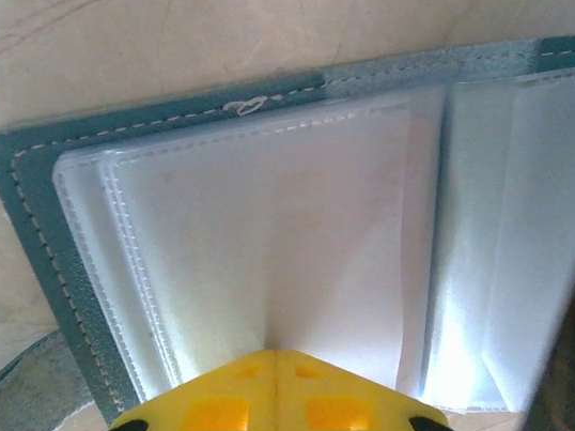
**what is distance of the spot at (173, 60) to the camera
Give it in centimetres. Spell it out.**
seven centimetres

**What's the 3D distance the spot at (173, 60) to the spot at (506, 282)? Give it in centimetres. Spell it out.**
nine centimetres

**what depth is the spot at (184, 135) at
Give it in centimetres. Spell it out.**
seven centimetres

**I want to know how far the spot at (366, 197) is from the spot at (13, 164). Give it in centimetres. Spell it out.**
six centimetres

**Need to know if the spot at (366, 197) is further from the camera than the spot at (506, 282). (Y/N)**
N

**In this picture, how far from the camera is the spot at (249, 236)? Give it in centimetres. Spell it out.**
eight centimetres

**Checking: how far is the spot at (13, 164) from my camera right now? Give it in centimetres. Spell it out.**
seven centimetres

